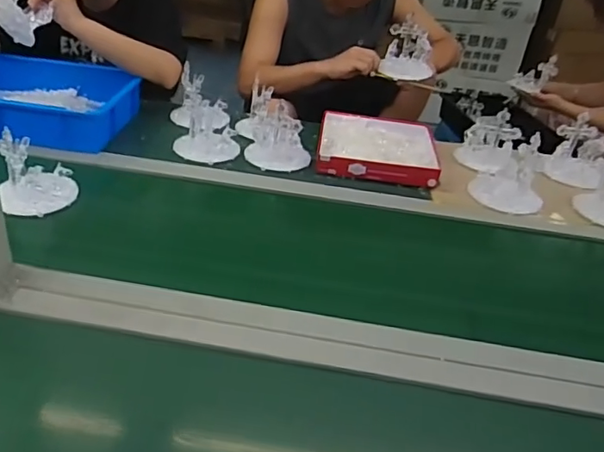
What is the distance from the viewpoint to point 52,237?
0.88 metres

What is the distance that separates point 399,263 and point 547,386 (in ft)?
1.21

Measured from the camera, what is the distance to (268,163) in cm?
103.5

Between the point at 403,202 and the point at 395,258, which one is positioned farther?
the point at 395,258

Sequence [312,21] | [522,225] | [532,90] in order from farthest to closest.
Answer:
[532,90] → [312,21] → [522,225]

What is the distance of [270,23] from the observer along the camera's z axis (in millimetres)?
1331

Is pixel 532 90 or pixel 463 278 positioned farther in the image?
pixel 532 90

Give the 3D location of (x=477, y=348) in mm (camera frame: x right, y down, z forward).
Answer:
(325, 225, 1054)

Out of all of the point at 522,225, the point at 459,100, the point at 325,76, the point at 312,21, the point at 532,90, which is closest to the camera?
the point at 522,225

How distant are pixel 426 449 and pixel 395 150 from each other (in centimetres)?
73.0

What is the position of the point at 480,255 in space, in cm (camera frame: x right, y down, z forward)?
(39.5, 6.2, 124.2)

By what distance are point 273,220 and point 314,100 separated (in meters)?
0.57

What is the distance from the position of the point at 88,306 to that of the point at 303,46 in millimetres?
975

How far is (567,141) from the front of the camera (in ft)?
3.79

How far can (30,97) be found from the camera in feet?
3.89

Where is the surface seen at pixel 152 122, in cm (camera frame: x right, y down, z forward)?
(-33.3, -23.0, 116.8)

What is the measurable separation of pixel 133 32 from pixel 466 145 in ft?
2.83

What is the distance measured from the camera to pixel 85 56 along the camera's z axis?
1315mm

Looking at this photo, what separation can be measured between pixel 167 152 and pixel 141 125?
0.16 meters

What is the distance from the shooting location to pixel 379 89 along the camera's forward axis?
5.016ft

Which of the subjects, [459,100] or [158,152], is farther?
[459,100]

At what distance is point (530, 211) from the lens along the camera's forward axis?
1013 mm

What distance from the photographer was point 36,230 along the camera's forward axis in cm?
87.1
